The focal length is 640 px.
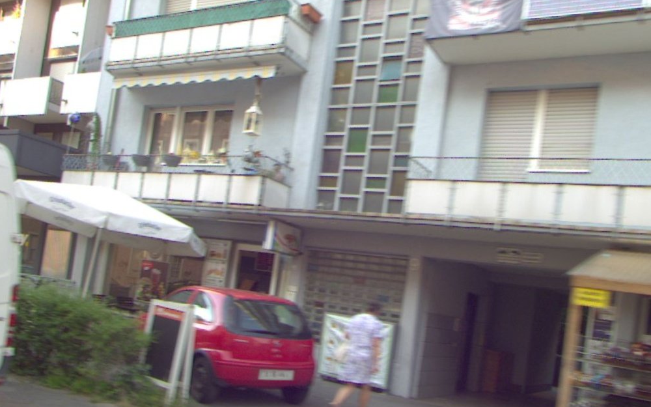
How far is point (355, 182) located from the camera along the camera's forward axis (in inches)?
537

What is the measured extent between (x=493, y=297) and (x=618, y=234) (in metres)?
6.31

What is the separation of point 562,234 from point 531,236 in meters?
0.55

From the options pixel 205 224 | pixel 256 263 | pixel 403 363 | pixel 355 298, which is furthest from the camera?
pixel 256 263

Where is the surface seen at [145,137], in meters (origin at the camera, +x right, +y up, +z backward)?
(-4.14, 1.43, -15.02)

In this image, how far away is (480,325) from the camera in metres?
14.1

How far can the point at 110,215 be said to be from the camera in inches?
409

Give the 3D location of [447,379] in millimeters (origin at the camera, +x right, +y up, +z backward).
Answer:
(2374, -3298, -12205)

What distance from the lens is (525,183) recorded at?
30.0 ft

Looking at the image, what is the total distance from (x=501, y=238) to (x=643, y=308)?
2.24 meters

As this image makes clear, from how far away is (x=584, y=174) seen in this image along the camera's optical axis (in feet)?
31.9

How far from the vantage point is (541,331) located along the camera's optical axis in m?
15.9

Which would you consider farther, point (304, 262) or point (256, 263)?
point (256, 263)

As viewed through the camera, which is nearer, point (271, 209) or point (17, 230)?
point (17, 230)

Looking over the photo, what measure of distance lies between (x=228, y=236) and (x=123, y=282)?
176 inches

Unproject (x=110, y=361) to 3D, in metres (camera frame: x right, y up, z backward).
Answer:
(-2.54, -1.80, -7.43)

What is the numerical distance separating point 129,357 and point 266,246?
4442 millimetres

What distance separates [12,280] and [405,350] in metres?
6.84

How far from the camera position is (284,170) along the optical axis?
12.5m

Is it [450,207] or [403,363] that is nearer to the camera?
[450,207]

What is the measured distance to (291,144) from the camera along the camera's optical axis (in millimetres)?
12611

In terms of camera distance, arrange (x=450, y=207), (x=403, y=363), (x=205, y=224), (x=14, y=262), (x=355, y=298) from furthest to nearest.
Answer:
(x=205, y=224) → (x=355, y=298) → (x=403, y=363) → (x=450, y=207) → (x=14, y=262)

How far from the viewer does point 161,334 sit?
7424 millimetres
